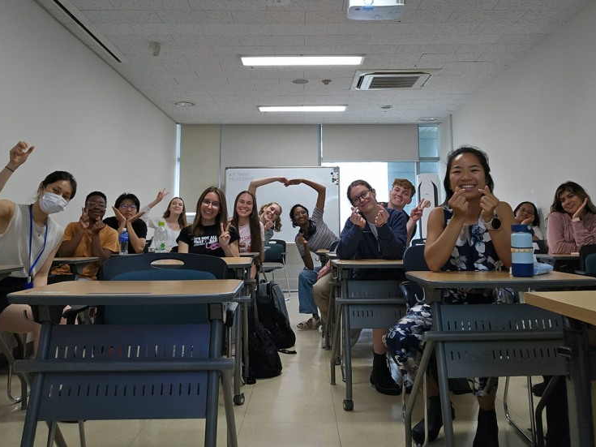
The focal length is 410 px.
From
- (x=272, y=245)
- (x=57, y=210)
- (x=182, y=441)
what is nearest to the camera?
(x=182, y=441)

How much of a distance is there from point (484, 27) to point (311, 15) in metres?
1.69

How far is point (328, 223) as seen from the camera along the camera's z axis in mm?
7246

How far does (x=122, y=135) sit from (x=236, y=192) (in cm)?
236

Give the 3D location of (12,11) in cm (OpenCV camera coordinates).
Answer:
(-223, -165, 324)

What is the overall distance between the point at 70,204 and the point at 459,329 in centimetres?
382

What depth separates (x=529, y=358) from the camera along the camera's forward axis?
141cm

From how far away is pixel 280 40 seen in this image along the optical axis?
4199 mm

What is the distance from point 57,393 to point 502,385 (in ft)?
7.77

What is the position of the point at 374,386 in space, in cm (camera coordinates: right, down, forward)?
(45, 97, 246)

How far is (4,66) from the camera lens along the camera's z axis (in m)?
3.16

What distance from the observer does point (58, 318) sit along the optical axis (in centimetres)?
128

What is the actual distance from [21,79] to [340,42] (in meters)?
2.91

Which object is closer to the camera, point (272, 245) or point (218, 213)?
point (218, 213)

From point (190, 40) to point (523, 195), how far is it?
417cm

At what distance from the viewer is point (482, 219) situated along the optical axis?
1.80 metres

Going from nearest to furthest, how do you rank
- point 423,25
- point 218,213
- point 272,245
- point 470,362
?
1. point 470,362
2. point 218,213
3. point 423,25
4. point 272,245

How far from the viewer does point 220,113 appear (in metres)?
6.63

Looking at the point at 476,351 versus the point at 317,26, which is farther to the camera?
the point at 317,26

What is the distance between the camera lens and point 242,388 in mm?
2512

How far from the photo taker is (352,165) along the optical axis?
739 cm

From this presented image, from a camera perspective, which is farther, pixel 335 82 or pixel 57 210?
pixel 335 82

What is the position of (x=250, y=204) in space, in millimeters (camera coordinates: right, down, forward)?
(-409, -162, 3598)
